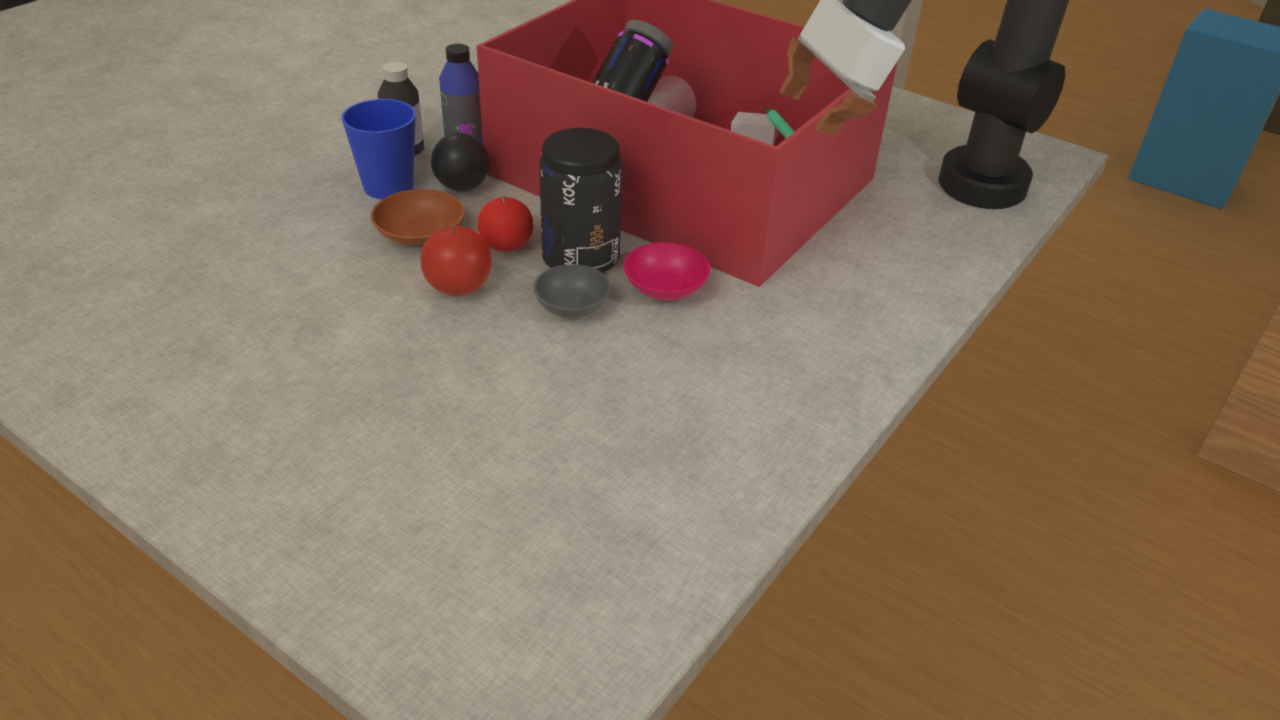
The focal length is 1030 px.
Given the bottle at pixel [460, 93] and the jar at pixel [580, 198], return the one farther from the camera.
the bottle

Can you tell how far the cup at pixel [382, 149] is from the camera?
120.3 cm

So how far away from us is the bowl at pixel [571, 290] in this picture?
112.0 cm

Checking: how far is the surface at [573, 158] from the cup at pixel [382, 149]?
27.4 cm

The jar at pixel [580, 198] to the bowl at pixel [571, 290], how far?
10.4 cm

How far away from the viewer does the surface at [810, 167] sit?
113.1 cm

How far from the camera would you say the surface at [786, 360] is?
105.0 cm

What's the straight distance from the bottle at pixel [460, 93] over to the surface at [810, 167]?
46.7 cm

